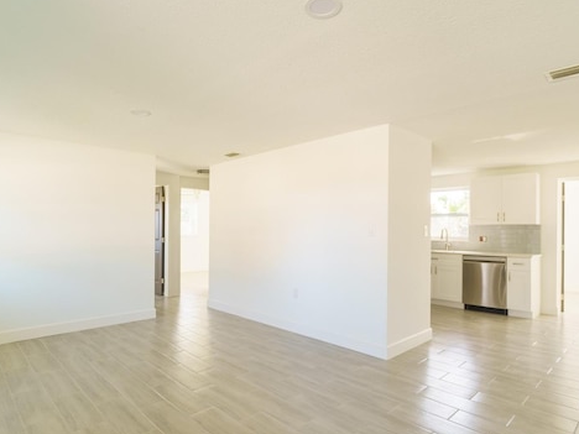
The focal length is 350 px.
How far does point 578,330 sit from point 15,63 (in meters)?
6.69

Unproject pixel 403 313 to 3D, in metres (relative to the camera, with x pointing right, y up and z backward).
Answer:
(1.27, -1.07, -3.81)

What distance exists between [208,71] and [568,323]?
5.91 meters

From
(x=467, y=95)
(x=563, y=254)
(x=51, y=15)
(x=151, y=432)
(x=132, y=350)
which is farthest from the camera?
(x=563, y=254)

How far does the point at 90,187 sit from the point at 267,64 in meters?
3.53

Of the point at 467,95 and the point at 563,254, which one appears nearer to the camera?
the point at 467,95

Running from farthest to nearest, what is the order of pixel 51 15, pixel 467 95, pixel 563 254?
pixel 563 254, pixel 467 95, pixel 51 15

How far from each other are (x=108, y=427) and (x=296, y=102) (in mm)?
2815

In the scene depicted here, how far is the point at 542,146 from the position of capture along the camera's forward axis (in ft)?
14.8

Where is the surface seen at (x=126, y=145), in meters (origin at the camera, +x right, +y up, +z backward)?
(-2.18, 0.95, -4.68)

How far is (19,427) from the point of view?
7.39 ft

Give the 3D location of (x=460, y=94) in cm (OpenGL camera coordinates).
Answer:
(137, 97, -282)

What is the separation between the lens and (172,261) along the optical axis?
6985mm

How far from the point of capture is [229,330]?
14.8 feet

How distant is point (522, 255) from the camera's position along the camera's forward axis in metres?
5.43

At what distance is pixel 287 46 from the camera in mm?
2111

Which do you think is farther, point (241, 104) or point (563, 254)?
point (563, 254)

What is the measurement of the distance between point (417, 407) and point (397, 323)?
3.99ft

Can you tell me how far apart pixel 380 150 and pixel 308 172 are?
3.43 ft

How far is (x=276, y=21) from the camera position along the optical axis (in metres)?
1.87

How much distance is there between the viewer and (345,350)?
3811 millimetres

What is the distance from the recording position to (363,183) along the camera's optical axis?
386 cm

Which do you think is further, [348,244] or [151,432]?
[348,244]
